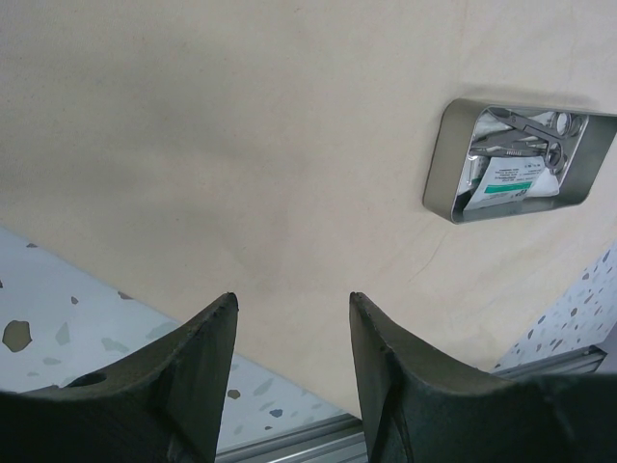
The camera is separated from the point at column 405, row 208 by 292 mm.
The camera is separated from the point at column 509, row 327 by 490 mm.
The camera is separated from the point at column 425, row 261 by 335 mm.
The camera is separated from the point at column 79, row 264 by 195 mm.
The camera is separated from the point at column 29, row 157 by 164 mm.
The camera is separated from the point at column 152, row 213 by 201 mm.
